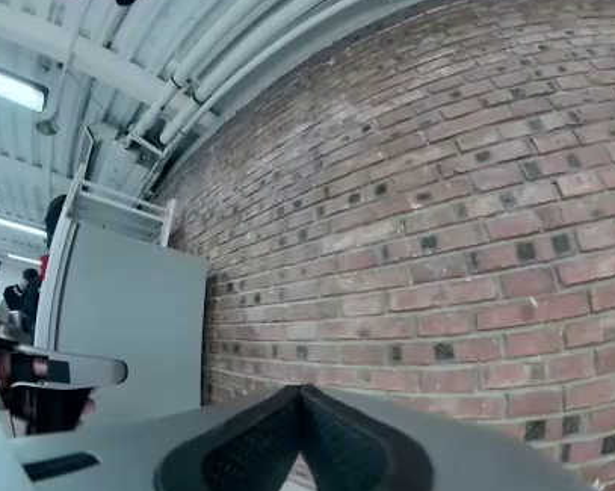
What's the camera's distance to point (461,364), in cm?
36.9cm.
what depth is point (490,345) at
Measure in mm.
350mm.
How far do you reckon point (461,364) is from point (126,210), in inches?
64.0in.
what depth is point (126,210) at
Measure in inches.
44.2in.
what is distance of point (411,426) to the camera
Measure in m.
0.059m.
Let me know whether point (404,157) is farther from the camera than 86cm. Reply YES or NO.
NO.
